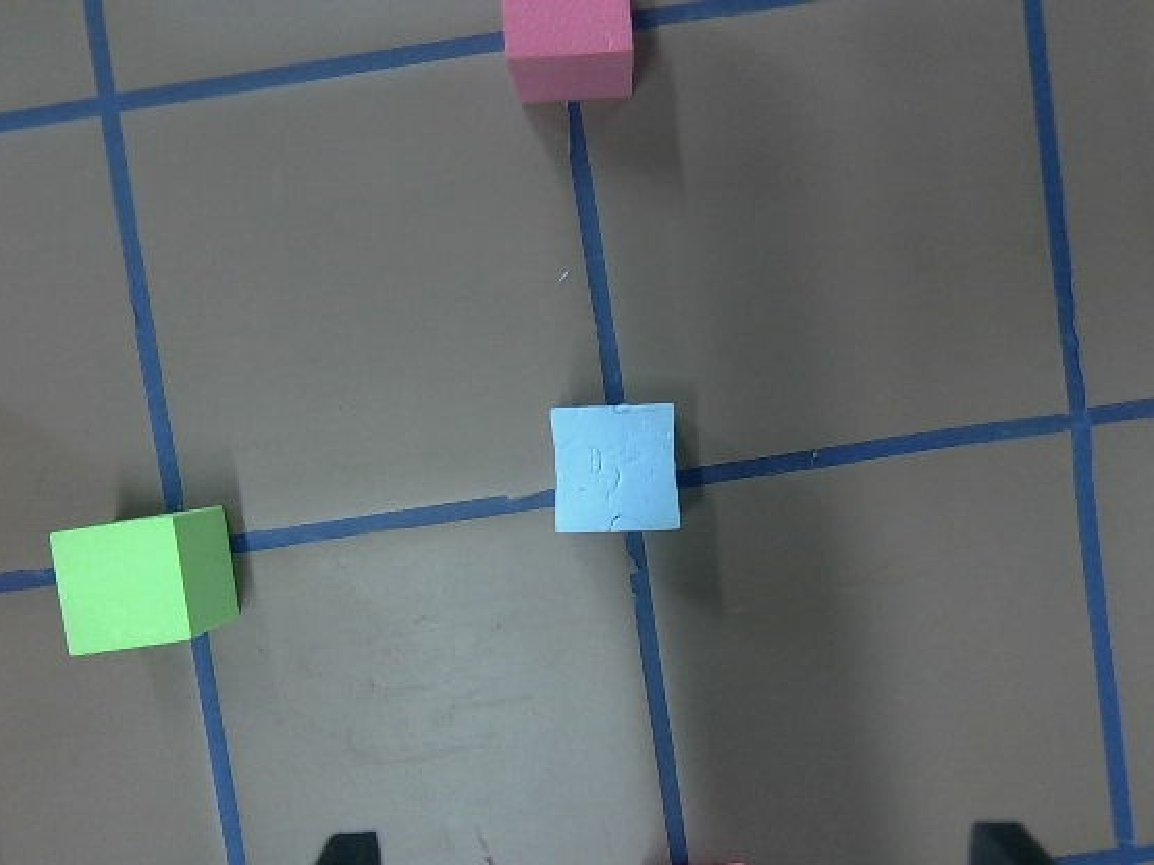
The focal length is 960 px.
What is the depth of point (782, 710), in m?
0.507
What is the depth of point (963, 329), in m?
0.494
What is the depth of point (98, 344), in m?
0.502
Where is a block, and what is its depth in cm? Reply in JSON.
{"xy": [146, 581], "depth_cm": 45.8}
